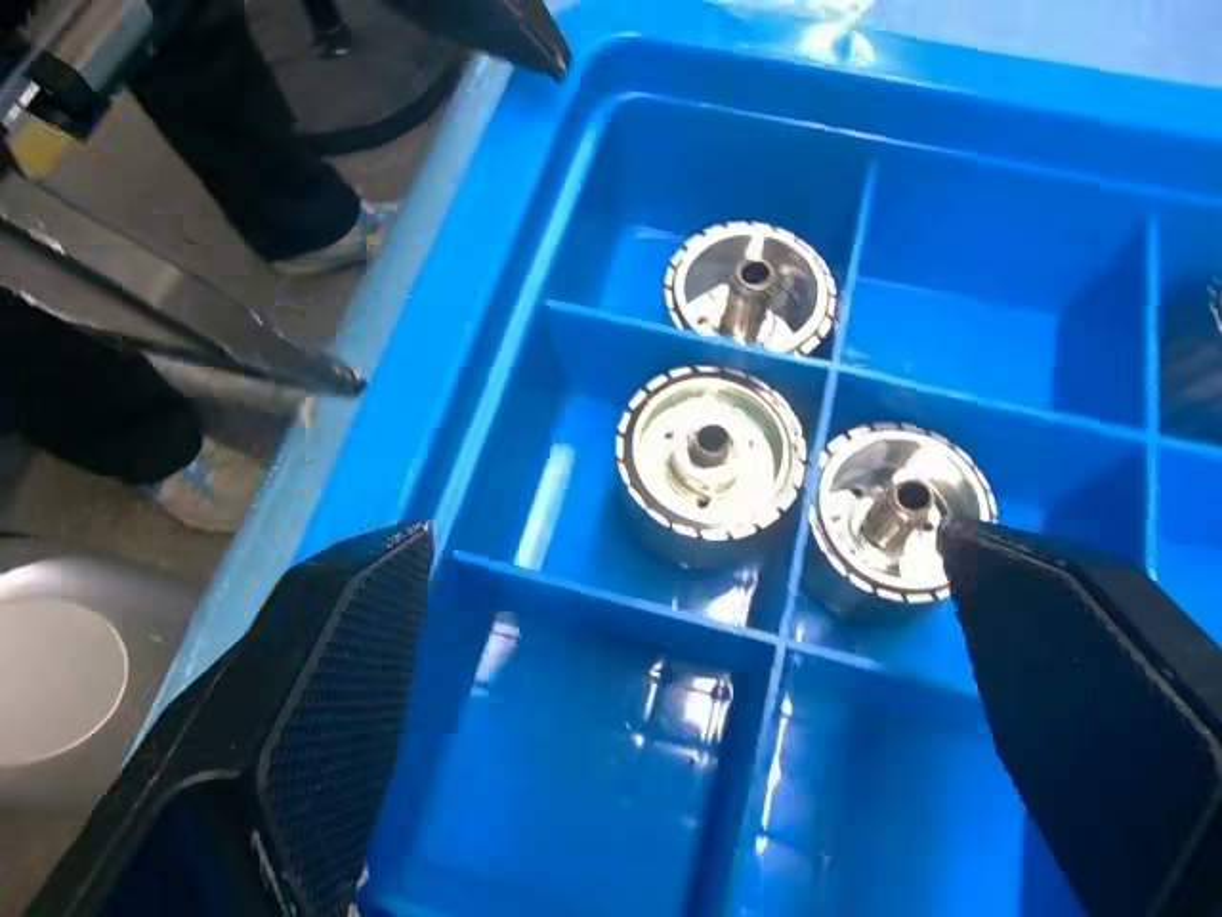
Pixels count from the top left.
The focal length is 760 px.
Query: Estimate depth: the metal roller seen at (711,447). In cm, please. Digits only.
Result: 14.8
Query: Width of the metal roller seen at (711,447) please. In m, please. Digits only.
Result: 0.039
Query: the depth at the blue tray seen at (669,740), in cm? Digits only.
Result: 15.3
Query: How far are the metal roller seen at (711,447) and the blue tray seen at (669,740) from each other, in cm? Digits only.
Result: 6.0
